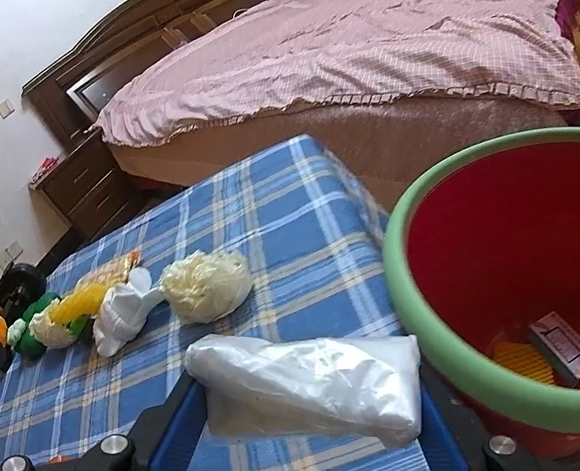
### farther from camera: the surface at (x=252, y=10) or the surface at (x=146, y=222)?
The surface at (x=252, y=10).

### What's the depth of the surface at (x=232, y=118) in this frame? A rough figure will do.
Approximately 1.0 m.

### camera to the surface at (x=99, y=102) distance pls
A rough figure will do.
Approximately 1.9 m.

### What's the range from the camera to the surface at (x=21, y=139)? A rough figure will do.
Approximately 1.7 m.

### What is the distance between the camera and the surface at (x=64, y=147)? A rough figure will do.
Approximately 1.9 m.

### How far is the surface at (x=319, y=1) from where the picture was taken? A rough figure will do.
Approximately 2.0 m.

